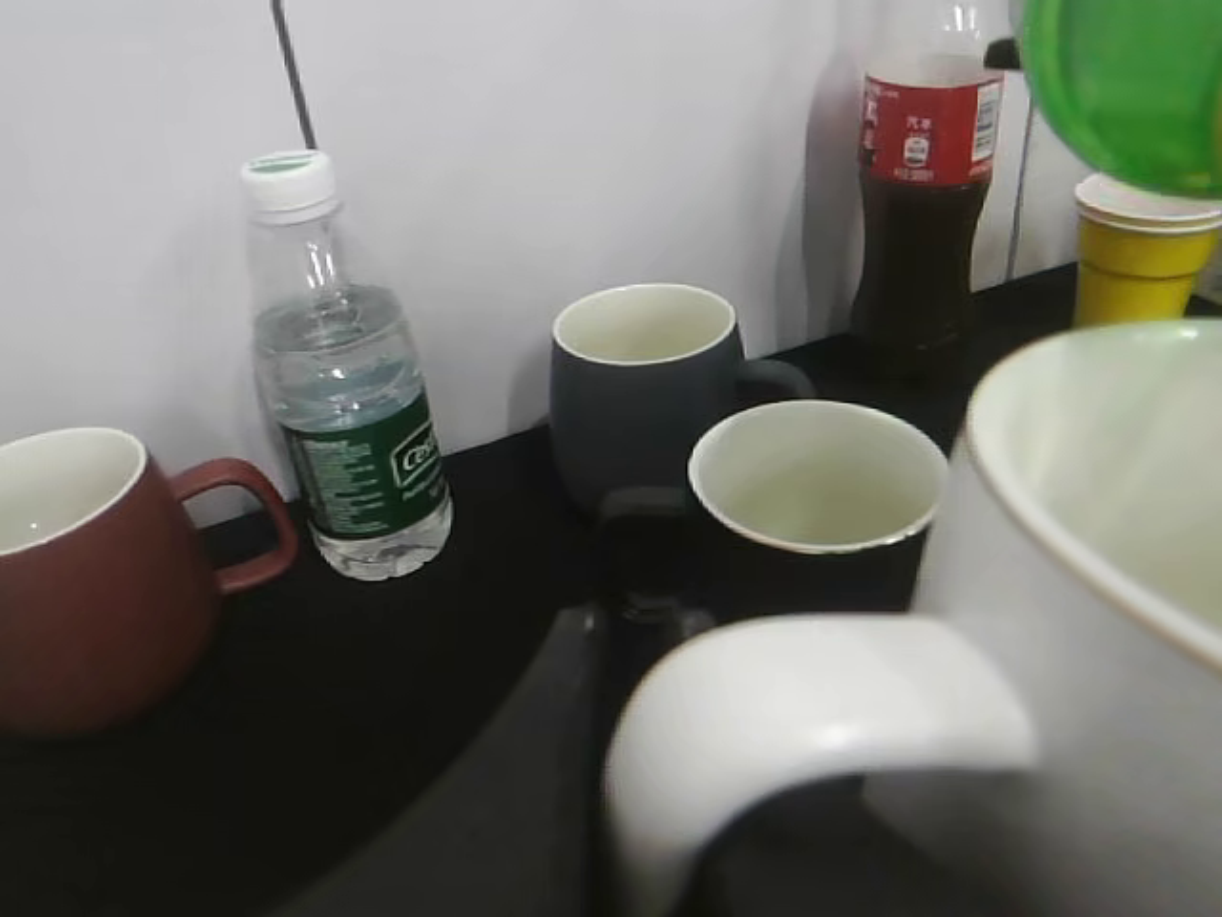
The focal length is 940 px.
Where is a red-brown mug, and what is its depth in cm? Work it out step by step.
Pixel: (111, 591)
Edge pixels: (148, 455), (148, 705)
Span in the image = 705 − 455 = 250 px
True span ≈ 8.8 cm
Depth = focal length × true span ÷ span in the image = 940 × 8.8 ÷ 250 = 33.1 cm
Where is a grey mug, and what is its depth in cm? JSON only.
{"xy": [652, 367], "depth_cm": 37.3}
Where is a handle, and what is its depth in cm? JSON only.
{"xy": [218, 472], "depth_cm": 35.6}
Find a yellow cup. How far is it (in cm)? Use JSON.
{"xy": [1148, 243], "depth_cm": 42.2}
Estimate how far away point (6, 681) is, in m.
0.313
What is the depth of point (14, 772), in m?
0.318
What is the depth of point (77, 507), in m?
0.358
